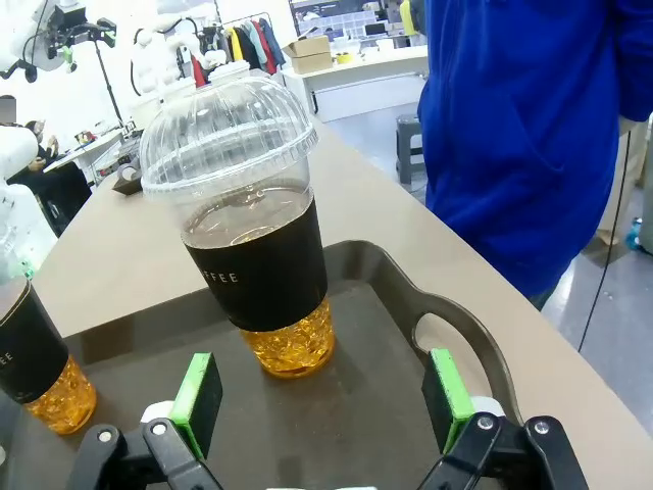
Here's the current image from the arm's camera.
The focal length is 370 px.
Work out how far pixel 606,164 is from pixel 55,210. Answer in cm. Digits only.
362.6
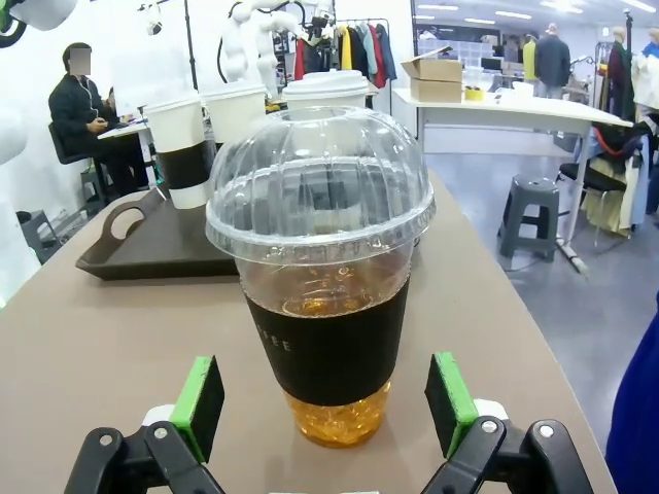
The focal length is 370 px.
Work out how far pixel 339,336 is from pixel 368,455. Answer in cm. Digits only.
10.1
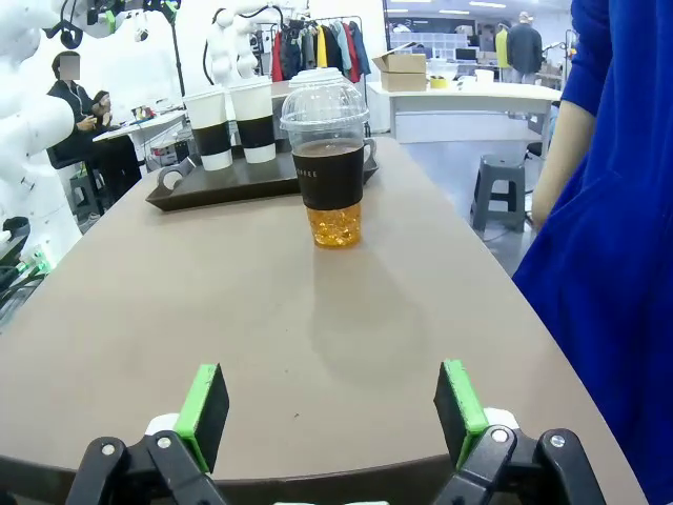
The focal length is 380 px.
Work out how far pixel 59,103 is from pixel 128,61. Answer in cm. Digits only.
196.8
